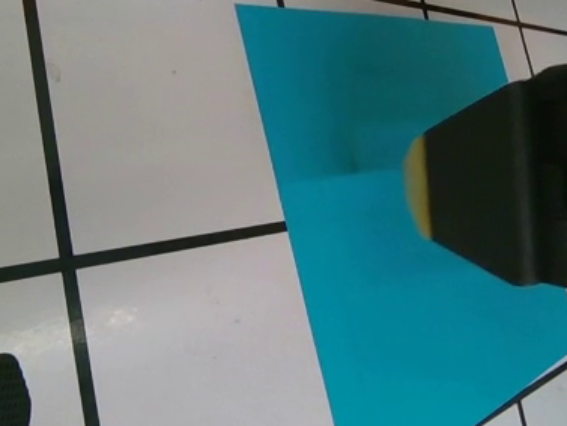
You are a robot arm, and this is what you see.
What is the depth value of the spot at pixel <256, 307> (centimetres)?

about 20.5 cm

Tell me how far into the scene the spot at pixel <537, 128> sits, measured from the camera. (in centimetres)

about 16.7 cm

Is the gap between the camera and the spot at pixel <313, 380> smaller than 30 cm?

yes

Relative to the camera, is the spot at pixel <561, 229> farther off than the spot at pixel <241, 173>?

no

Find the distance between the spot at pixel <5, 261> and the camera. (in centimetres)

about 15.9 cm

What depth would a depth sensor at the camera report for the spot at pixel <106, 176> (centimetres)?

about 17.9 cm

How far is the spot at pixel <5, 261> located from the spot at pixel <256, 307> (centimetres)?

about 8.1 cm

